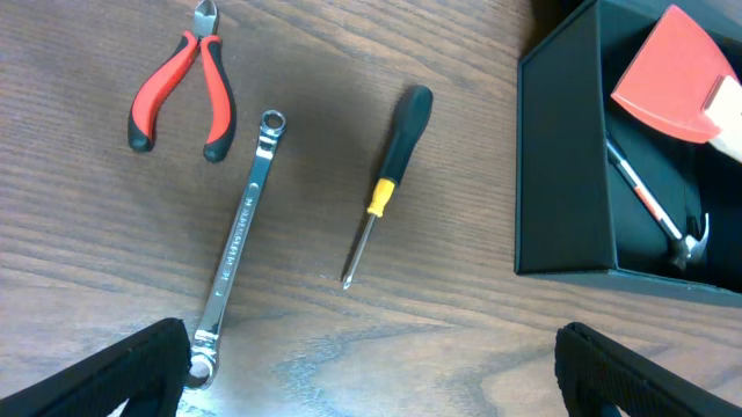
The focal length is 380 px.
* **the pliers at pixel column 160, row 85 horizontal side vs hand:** Left
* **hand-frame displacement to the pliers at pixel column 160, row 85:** Left: 12.5 centimeters, then up: 4.1 centimeters, then forward: 15.9 centimeters
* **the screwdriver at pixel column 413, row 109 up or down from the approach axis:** Up
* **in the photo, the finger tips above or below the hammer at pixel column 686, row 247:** Below
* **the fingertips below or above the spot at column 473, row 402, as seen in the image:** Above
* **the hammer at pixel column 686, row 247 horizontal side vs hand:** Right
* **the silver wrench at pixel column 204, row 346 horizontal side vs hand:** Left
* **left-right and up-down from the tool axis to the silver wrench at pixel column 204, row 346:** Left: 9.1 centimeters, then down: 8.4 centimeters
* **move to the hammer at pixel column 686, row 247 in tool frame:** Right: 25.9 centimeters, then down: 9.2 centimeters, then forward: 19.3 centimeters
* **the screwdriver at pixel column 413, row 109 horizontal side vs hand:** Right
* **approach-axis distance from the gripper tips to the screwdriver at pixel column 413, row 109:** 19.0 centimeters
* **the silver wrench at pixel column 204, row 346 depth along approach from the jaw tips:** 7.9 centimeters
